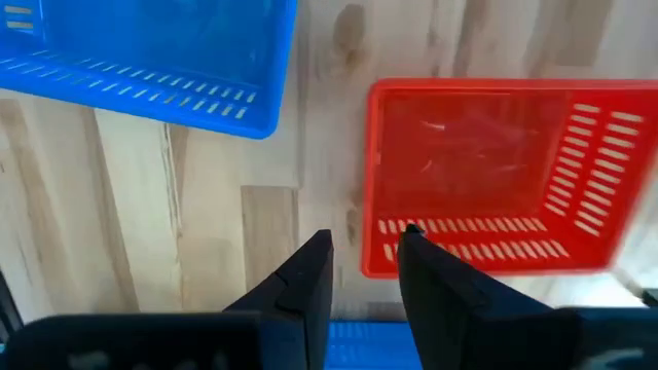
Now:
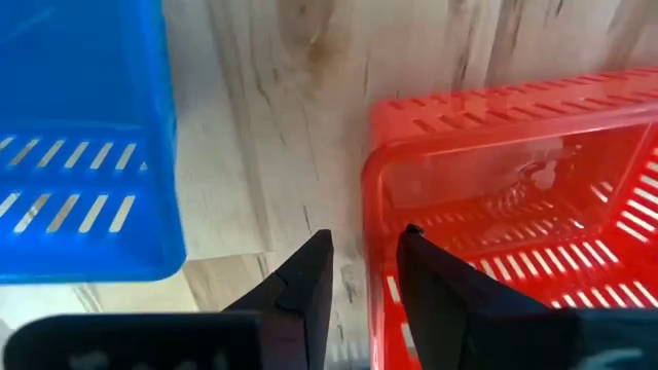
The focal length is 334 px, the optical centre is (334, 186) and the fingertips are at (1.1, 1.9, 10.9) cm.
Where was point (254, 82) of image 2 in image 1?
[314, 70]
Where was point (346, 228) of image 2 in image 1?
[355, 177]
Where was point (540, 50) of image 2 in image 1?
[483, 69]
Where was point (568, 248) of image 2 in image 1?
[511, 219]
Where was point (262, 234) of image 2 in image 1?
[299, 174]
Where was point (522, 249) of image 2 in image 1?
[478, 216]
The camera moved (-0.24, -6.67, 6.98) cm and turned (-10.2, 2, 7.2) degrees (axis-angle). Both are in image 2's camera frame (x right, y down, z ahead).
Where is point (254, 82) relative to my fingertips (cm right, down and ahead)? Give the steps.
Same point in image 1: (314, 70)
Lens distortion: small
Corrected for the turn = (314, 70) rotated by (10.2, -2, -7.2) degrees = (281, 2)
Shift in y = 2 - 82 = -80 px
Pixels from centre = 2 - 186 = -184 px
Depth = (focal length * move down - pixels from centre * move ahead) / shift = (334 * (-6.67) - (-184) * 6.98) / (-80) = (-2227.78 - (-1284.32)) / (-80) = -943.46 / (-80) = 11.8 cm
Right of the camera = (x - centre x) * depth / focal length = (254 - 334) * 11.8 / 334 = -2.8 cm
Down from the camera = (y - centre y) * depth / focal length = (82 - 186) * 11.8 / 334 = -3.7 cm
Offset = (right, down, depth) - fingertips = (-2.8, -3.7, 11.8) - (1.1, 1.9, 10.9) = (-3.9, -5.6, 0.9) cm
If I closed now, would that point be between the fingertips? no
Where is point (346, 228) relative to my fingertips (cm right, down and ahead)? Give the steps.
Same point in image 1: (355, 177)
Lens distortion: small
Corrected for the turn = (355, 177) rotated by (10.2, -2, -7.2) degrees = (339, 115)
Shift in y = 115 - 228 = -113 px
Pixels from centre = 115 - 186 = -71 px
Depth = (focal length * move down - pixels from centre * move ahead) / shift = (334 * (-6.67) - (-71) * 6.98) / (-113) = (-2227.78 - (-495.58)) / (-113) = -1732.2 / (-113) = 15.3 cm
Right of the camera = (x - centre x) * depth / focal length = (346 - 334) * 15.3 / 334 = 0.5 cm
Down from the camera = (y - centre y) * depth / focal length = (228 - 186) * 15.3 / 334 = 1.9 cm
Offset = (right, down, depth) - fingertips = (0.5, 1.9, 15.3) - (1.1, 1.9, 10.9) = (-0.6, 0.0, 4.4) cm
If I closed now, would that point be between the fingertips? no
